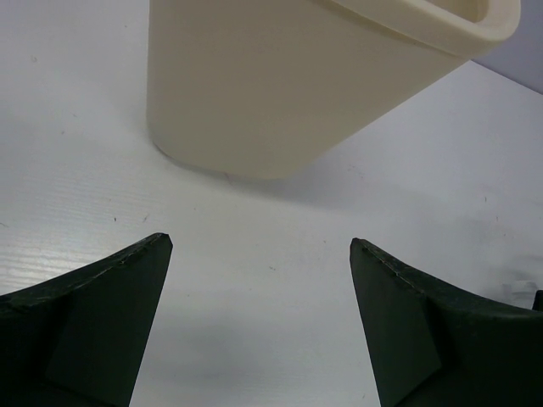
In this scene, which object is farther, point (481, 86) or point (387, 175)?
point (481, 86)

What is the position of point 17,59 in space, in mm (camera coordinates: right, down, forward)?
(-246, -142, 320)

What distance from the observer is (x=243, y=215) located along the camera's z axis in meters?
0.37

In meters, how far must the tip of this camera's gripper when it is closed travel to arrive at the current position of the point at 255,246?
0.22

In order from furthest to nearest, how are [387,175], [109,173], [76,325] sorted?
1. [387,175]
2. [109,173]
3. [76,325]

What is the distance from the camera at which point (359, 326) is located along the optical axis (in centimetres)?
39.1

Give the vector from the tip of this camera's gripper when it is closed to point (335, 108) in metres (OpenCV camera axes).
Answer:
(0.051, -0.085, 0.084)

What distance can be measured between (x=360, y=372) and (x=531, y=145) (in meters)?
0.59

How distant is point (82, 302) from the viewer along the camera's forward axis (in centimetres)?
8.2

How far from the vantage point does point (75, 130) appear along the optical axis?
32.4 centimetres

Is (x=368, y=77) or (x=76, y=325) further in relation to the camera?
(x=368, y=77)

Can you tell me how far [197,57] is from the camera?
7.89 inches

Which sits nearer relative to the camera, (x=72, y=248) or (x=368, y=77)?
(x=368, y=77)

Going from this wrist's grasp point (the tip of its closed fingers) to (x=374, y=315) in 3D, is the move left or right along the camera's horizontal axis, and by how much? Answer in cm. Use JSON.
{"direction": "right", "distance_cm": 4.2}

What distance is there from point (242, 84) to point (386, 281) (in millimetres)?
160

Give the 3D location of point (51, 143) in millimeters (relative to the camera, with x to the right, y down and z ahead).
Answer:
(-208, -60, 312)

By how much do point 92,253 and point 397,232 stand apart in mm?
368

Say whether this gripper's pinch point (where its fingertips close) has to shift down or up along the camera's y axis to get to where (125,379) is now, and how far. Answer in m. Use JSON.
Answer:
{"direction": "down", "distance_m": 0.039}

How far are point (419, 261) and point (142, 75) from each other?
1.376 ft

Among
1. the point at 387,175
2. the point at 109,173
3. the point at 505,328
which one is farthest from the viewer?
the point at 387,175

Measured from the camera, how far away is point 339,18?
0.16m

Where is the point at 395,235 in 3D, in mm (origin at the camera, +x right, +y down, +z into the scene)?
(169, 39, 451)

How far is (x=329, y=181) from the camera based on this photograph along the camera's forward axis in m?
0.43

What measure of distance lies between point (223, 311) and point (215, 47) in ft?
0.80

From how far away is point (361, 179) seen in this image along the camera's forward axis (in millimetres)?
453

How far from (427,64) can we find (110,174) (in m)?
0.29

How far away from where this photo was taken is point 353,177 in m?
0.45
